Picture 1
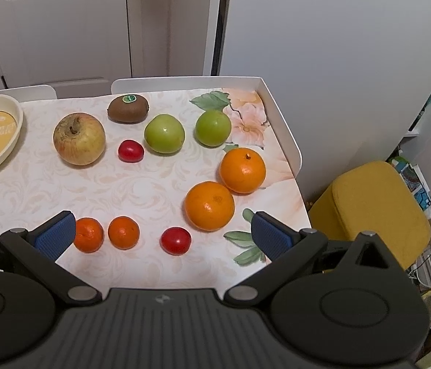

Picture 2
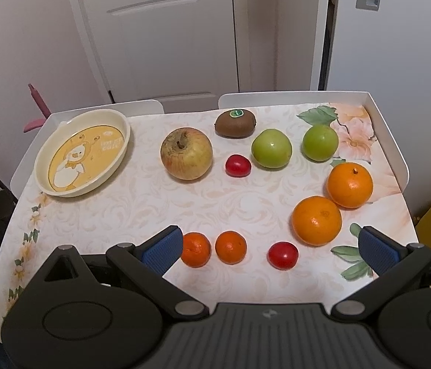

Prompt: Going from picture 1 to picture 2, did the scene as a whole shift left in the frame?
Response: no

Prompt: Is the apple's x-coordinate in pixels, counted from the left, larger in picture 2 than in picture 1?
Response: yes

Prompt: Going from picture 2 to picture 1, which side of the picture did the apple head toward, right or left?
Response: left

